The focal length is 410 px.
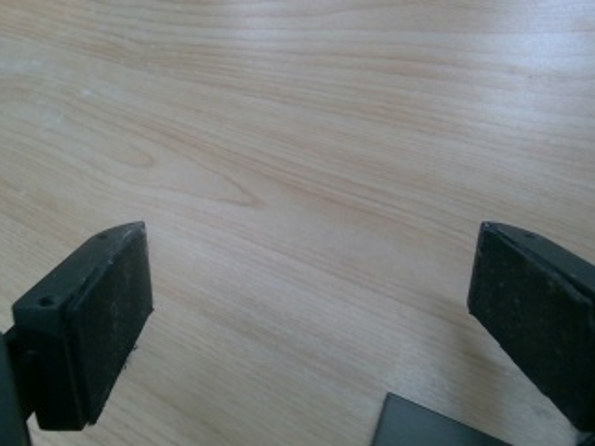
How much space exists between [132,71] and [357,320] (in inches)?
6.37

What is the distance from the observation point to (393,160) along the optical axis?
147mm

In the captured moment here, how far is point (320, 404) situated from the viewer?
10.6cm

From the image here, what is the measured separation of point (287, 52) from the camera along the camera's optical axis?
7.39 inches

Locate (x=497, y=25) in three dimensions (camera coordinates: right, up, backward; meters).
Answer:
(0.088, 0.087, -0.182)

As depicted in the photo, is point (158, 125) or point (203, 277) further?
point (158, 125)

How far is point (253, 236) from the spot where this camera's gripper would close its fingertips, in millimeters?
29

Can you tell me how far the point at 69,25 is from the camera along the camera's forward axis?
8.93 inches

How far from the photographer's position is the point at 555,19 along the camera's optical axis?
0.179 meters

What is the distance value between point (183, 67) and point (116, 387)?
144mm

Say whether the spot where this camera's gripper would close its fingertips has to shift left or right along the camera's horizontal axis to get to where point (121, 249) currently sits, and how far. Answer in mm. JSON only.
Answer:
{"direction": "left", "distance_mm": 40}

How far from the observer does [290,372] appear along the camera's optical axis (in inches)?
4.36

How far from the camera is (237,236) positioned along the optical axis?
0.136 m

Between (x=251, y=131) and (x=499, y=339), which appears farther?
(x=251, y=131)

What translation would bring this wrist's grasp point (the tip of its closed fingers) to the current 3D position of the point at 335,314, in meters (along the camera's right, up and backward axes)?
(0.008, -0.020, -0.005)

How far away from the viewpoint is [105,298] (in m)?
0.074

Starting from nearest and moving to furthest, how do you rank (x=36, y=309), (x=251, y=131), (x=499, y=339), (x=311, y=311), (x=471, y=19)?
(x=36, y=309), (x=499, y=339), (x=311, y=311), (x=251, y=131), (x=471, y=19)

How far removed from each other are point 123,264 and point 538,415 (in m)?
0.103

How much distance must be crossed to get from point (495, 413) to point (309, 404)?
0.046 meters

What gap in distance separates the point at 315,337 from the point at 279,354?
0.036ft

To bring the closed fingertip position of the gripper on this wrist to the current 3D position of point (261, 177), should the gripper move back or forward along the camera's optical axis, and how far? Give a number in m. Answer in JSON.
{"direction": "forward", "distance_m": 0.036}

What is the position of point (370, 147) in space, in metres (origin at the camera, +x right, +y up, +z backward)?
(0.027, 0.028, -0.151)

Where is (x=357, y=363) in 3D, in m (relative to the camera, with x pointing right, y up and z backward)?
(0.016, -0.038, -0.110)

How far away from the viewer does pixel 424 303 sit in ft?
0.386

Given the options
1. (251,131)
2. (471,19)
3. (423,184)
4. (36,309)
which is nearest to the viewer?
(36,309)

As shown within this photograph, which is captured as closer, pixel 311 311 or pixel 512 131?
pixel 311 311

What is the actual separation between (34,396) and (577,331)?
9.0cm
